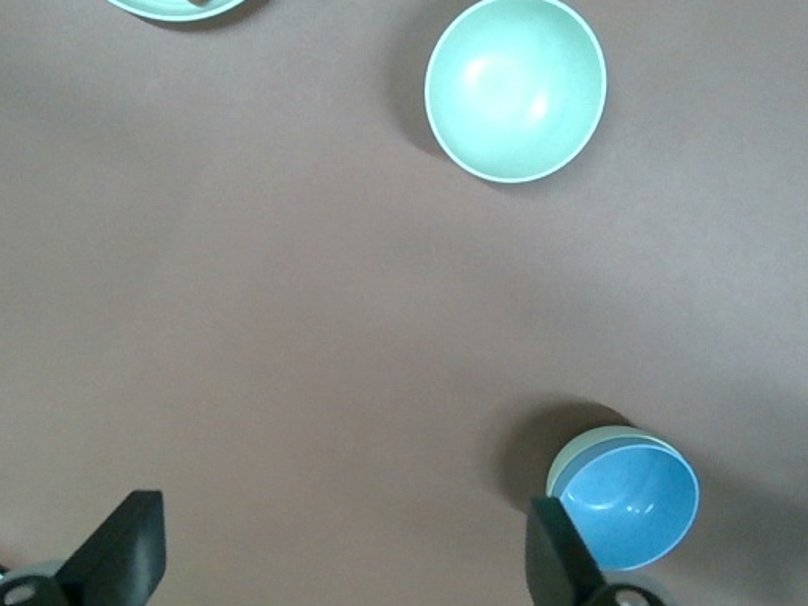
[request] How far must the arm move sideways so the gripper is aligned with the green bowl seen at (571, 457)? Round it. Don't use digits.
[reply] Right eighteen centimetres
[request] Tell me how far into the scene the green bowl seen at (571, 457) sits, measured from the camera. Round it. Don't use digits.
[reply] Fifty-five centimetres
